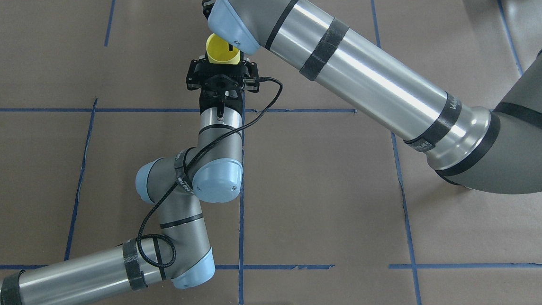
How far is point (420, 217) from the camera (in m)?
0.798
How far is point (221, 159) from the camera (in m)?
0.509
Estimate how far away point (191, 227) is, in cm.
55.1
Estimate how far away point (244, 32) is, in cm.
40.1
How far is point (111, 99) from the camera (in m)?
0.902
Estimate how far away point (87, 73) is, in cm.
93.3
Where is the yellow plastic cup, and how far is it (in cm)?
(218, 51), 63.5 cm
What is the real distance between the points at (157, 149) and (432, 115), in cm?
65.3
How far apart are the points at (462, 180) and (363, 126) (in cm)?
48.6
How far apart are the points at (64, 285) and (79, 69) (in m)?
0.651
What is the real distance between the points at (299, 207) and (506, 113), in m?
0.486
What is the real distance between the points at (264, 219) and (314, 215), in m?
0.121
